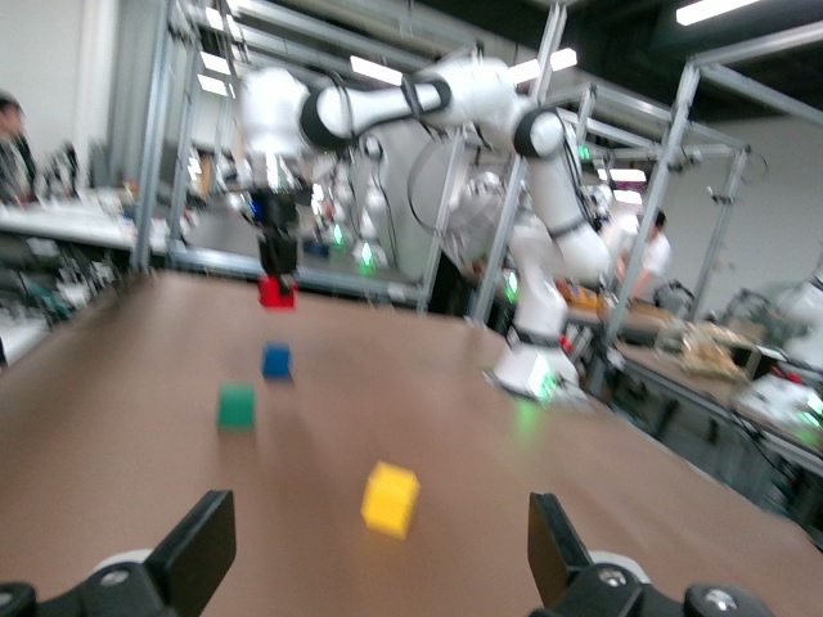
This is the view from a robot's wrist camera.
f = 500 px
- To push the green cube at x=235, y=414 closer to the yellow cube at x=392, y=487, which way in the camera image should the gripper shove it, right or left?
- Right
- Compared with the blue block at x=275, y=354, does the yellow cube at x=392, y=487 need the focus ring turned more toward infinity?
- No
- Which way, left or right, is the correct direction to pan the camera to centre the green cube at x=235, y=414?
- Left
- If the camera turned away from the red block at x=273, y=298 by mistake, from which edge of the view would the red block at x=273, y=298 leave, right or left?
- Left
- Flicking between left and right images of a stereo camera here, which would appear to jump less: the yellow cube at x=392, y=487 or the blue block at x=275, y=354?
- The blue block
